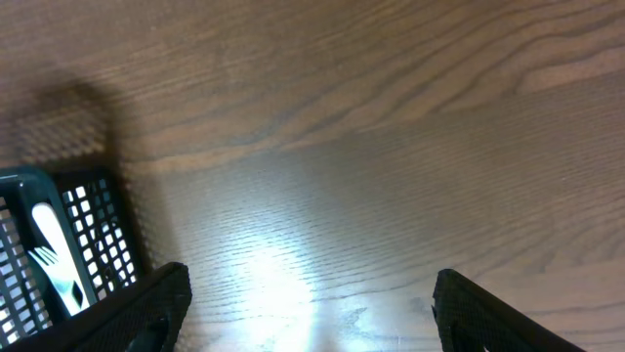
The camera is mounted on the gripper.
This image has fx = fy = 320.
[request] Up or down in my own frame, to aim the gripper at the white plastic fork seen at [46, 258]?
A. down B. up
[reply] A. down
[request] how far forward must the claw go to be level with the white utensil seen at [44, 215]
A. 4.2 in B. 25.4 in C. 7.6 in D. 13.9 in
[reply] C. 7.6 in
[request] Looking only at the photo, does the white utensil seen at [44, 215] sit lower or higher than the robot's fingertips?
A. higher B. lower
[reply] A. higher
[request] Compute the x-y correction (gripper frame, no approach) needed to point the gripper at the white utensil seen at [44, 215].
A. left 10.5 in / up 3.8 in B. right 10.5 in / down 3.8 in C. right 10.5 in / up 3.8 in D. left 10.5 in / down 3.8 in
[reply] D. left 10.5 in / down 3.8 in
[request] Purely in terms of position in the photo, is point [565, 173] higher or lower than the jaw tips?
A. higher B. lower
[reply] A. higher
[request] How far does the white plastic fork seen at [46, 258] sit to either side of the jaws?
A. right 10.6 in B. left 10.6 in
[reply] B. left 10.6 in
